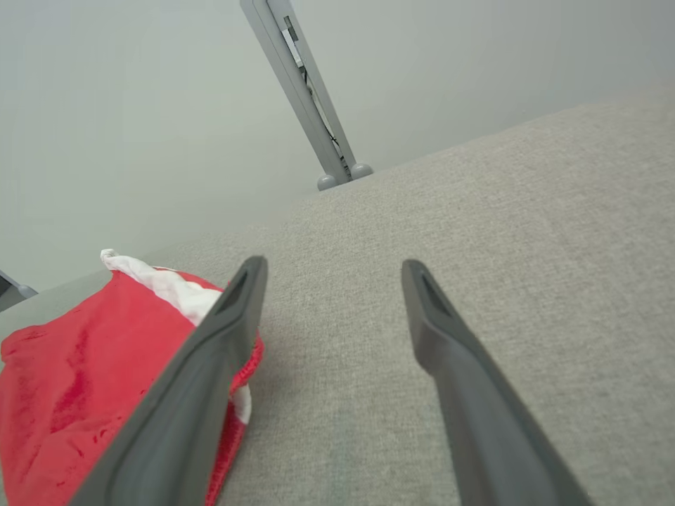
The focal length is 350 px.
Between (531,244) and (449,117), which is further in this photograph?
(449,117)

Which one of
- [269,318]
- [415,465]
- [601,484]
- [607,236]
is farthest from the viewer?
[269,318]

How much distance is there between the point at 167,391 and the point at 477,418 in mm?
58

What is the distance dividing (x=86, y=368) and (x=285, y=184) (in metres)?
0.48

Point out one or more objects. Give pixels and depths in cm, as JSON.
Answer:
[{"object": "garment", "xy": [73, 394], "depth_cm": 22.5}]

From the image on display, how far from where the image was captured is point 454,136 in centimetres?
58.3

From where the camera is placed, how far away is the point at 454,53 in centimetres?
49.9

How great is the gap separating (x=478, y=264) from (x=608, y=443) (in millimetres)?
101

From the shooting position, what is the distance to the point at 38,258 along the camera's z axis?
0.88 m

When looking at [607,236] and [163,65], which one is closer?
[607,236]

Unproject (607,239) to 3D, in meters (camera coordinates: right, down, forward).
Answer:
(0.140, -0.007, 0.176)

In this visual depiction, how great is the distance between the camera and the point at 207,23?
0.51 meters

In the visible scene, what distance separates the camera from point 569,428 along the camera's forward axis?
4.94 inches

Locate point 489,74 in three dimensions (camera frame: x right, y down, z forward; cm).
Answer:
(22.8, -26.9, 51.3)

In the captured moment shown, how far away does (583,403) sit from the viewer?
129 millimetres

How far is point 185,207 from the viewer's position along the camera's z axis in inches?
28.55

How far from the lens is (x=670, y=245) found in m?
0.16

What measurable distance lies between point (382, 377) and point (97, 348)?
0.753 feet
